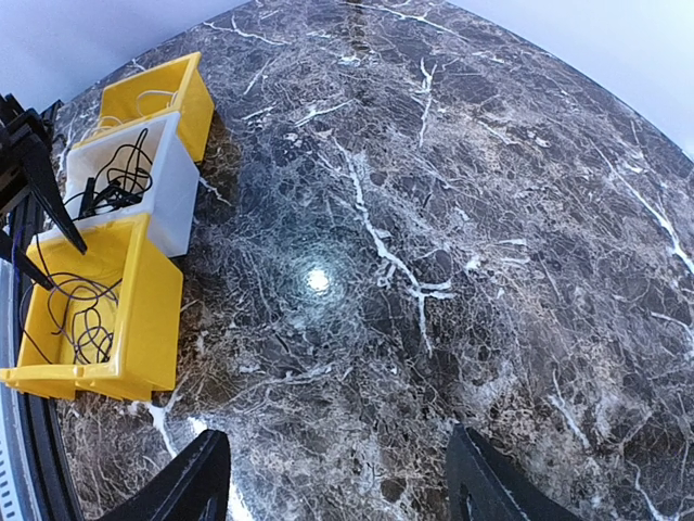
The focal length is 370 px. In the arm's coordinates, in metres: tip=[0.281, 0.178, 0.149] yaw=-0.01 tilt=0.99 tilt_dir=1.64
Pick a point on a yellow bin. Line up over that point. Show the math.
Yellow bin: at (143, 320)
Where the gripper would land: (367, 455)
Error right in the picture ≈ -0.143 m
Error up in the picture ≈ 0.079 m
Picture right, in the arm's axes = (cos(yaw), sin(yaw)) = (cos(-0.01), sin(-0.01)) = (1.000, -0.010)
Picture up, in the arm's axes = (-sin(yaw), cos(yaw)) = (0.010, 1.000)
Move = error right · picture right + error up · picture up = -0.143 · (1.000, -0.010) + 0.079 · (0.010, 1.000) = (-0.142, 0.080) m
New position = tip + move = (0.281, 0.178) + (-0.142, 0.080) = (0.139, 0.258) m
Distance to move = √((-0.142)² + 0.080²) = 0.163 m
Lined up to begin with (within 0.02 m)? 0.163 ≥ 0.02, so no
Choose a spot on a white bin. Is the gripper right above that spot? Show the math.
White bin: at (167, 201)
Where the gripper would land: (367, 455)
Error right in the picture ≈ -0.151 m
Error up in the picture ≈ 0.183 m
Picture right, in the arm's axes = (cos(yaw), sin(yaw)) = (cos(-0.01), sin(-0.01)) = (1.000, -0.010)
Picture up, in the arm's axes = (-sin(yaw), cos(yaw)) = (0.010, 1.000)
Move = error right · picture right + error up · picture up = -0.151 · (1.000, -0.010) + 0.183 · (0.010, 1.000) = (-0.149, 0.185) m
New position = tip + move = (0.281, 0.178) + (-0.149, 0.185) = (0.132, 0.363) m
Distance to move = √((-0.149)² + 0.185²) = 0.238 m
Lined up (within 0.02 m)? 0.238 ≥ 0.02, so no
